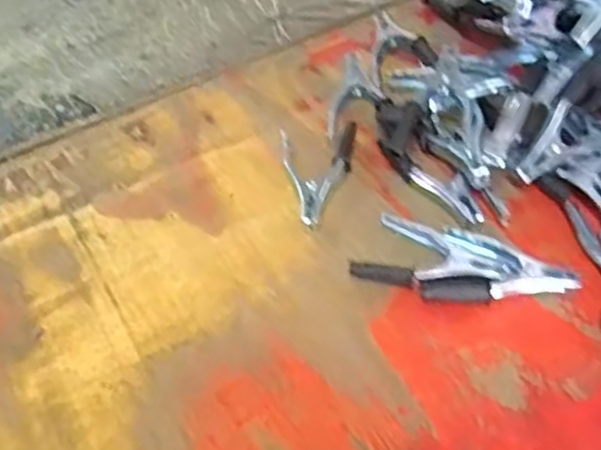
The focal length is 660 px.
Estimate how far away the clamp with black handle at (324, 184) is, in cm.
70.2
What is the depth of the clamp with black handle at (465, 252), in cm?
63.1
